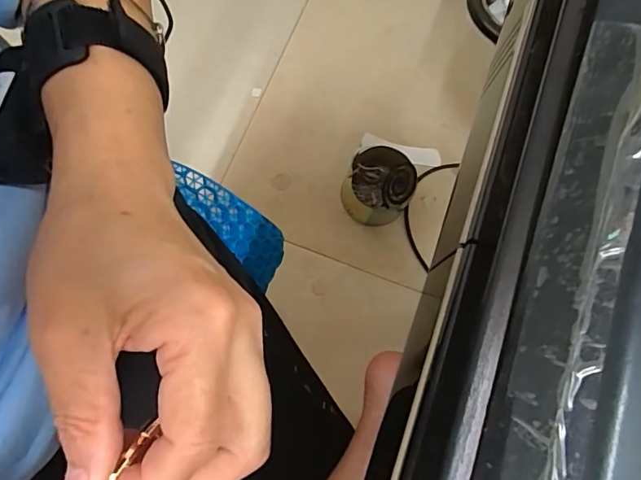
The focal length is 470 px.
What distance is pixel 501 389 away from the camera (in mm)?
164

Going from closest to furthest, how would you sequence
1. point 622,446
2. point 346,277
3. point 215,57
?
1. point 622,446
2. point 346,277
3. point 215,57

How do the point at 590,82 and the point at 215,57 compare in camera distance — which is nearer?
the point at 590,82

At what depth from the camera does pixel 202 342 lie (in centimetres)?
15.3

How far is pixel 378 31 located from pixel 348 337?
0.688 meters

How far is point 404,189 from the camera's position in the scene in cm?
83.8

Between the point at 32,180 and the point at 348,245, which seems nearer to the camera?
the point at 32,180

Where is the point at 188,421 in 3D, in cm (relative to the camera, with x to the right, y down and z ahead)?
(-4.2, 5.7, 15.0)

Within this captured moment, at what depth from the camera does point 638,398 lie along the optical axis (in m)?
0.155

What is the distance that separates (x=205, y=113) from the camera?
3.312 feet

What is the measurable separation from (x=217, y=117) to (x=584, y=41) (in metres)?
0.886

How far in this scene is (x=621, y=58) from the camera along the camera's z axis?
193 millimetres

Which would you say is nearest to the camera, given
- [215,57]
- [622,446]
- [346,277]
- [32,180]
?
[622,446]

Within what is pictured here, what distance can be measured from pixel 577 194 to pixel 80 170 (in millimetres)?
191

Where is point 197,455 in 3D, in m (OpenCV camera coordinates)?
(-0.039, 0.069, 0.152)

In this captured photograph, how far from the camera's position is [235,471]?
0.170 meters

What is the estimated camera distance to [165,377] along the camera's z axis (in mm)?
152

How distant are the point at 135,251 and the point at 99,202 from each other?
0.027 metres

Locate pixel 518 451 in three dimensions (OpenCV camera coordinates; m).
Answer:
(0.066, 0.070, 0.155)

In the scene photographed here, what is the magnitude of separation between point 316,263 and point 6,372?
0.708 metres

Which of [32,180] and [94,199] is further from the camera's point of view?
[32,180]

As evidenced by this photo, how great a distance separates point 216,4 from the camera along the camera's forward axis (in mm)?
1056

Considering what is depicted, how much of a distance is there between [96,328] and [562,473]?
160 mm
